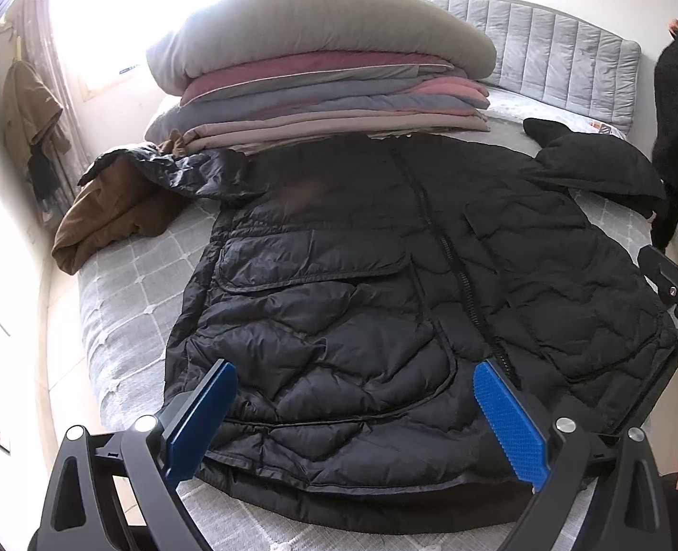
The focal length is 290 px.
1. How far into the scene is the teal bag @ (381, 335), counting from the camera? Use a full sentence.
I can't tell, because I don't see any teal bag.
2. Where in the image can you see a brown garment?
(113, 212)
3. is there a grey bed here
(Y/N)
Y
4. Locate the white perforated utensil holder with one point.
The camera can't see the white perforated utensil holder from here.
